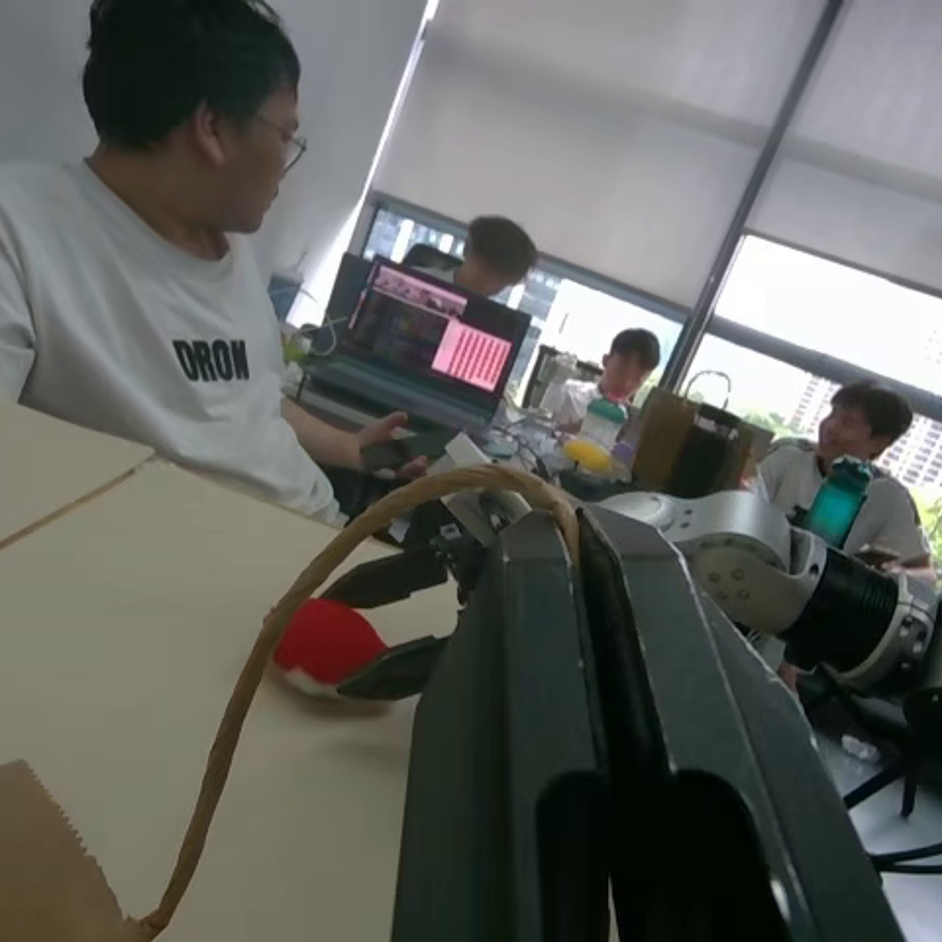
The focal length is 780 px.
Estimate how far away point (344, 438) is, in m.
1.17
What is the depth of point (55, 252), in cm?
80.0
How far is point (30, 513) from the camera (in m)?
0.50
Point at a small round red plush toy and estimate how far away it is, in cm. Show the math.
Position in the image: (340, 628)
Endpoints: (289, 681), (358, 615)
Span in pixels = sqrt((358 - 289)^2 + (681 - 615)^2) = 95 px
Real span: about 5.3 cm
Depth = focal length * real span / span in pixels = 780 * 5.3 / 95 = 43.5 cm
